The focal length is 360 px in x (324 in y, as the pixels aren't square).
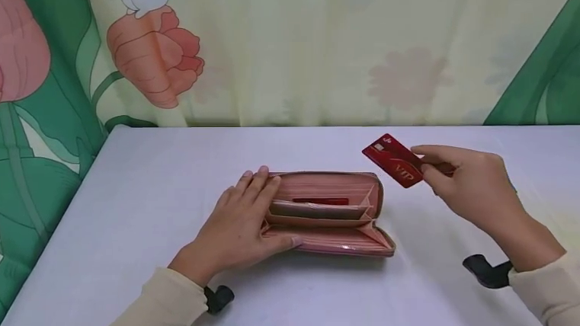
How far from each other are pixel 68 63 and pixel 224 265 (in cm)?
52.3

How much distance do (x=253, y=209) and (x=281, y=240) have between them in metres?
0.056

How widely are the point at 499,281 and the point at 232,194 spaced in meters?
0.340

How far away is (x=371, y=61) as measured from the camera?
684mm

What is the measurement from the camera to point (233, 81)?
0.711 meters

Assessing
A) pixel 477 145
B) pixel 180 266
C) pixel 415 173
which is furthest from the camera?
pixel 477 145

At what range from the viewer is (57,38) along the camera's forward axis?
565mm

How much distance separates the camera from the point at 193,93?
0.755m

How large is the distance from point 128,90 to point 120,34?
19.2cm

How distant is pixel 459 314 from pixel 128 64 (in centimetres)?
68.8

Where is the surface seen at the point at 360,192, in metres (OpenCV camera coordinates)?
(0.103, 0.047, 0.565)

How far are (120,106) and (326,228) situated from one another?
0.540 meters

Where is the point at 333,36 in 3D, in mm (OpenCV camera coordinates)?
(78, -250, 631)

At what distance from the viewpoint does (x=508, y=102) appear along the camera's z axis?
0.746m

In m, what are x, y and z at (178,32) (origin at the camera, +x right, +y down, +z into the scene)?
(-0.212, -0.277, 0.635)

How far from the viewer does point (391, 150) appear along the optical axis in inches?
20.72

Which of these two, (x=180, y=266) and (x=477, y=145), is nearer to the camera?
(x=180, y=266)

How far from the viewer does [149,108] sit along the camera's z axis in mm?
753

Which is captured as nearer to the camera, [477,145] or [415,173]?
[415,173]

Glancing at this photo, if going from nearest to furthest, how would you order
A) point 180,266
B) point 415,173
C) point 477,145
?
1. point 180,266
2. point 415,173
3. point 477,145

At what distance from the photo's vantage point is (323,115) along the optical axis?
2.594 ft

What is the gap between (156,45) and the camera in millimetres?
632
